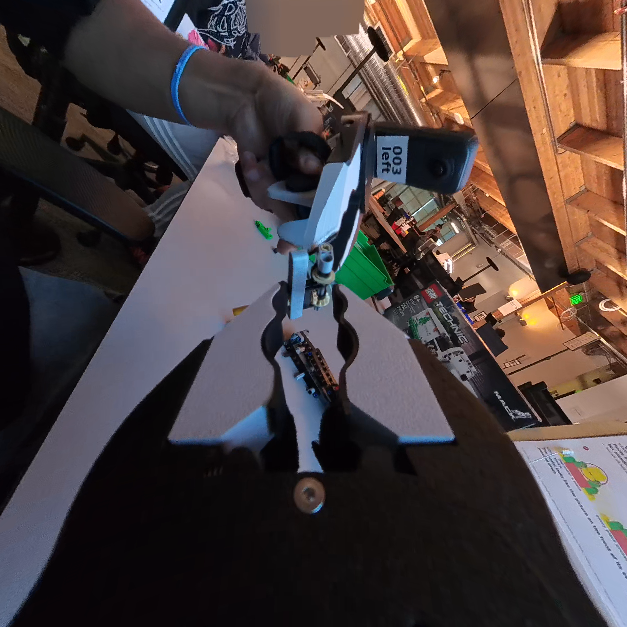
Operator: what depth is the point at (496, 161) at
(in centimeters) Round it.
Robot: The estimated depth of the point at (496, 161) from the camera is 410 cm.
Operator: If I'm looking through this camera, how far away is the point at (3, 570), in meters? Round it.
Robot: The depth of the point at (3, 570) is 0.12 m.
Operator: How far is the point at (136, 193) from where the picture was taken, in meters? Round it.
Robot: In this image, the depth of the point at (136, 193) is roughly 1.16 m.
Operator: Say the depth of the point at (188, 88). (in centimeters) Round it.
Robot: Seen from the camera, the point at (188, 88) lies at a depth of 24 cm.
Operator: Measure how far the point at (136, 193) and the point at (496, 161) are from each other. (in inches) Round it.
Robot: The estimated distance from the point at (496, 161) to the point at (136, 193) is 198 in.
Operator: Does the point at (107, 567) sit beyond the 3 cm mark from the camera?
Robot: Yep.
